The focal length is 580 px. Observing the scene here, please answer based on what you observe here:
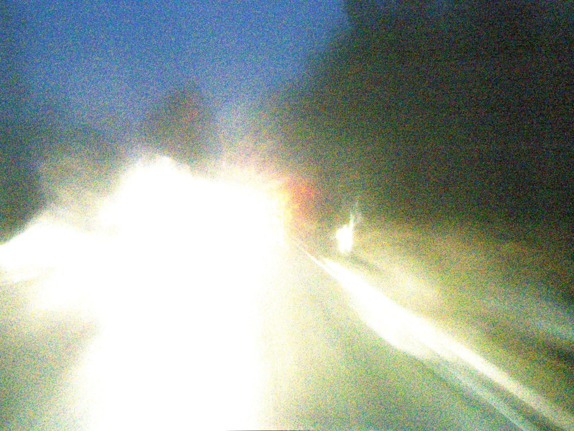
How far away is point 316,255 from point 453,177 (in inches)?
223

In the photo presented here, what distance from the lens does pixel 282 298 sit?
32.4ft

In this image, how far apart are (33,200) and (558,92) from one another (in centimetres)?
1458

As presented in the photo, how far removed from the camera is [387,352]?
6436mm

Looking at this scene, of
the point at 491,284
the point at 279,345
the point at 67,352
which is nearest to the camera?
the point at 67,352

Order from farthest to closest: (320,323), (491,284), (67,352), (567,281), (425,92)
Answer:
(425,92)
(567,281)
(491,284)
(320,323)
(67,352)

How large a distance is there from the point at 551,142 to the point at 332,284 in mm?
6529

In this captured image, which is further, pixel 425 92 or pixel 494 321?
pixel 425 92

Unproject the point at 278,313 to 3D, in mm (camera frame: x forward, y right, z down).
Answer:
(8382, -122, 1354)

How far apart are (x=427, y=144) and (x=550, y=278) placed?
13.5 meters

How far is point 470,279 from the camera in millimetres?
11169

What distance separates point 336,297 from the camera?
10062 millimetres

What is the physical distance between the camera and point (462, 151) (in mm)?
23541

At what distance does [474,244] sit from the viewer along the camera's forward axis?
1727cm

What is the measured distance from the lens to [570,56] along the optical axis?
13638 millimetres

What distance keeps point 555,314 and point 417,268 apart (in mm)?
6635

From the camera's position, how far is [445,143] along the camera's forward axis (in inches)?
951

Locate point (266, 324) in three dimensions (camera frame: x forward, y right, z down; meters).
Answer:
(7.48, -0.27, 1.35)

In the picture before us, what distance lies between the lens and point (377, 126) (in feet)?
119

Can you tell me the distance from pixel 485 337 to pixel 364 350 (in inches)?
52.6

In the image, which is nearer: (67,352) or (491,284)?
(67,352)

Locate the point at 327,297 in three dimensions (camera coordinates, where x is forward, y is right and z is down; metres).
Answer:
(10.07, 0.71, 1.34)

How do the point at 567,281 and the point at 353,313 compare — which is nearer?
the point at 353,313
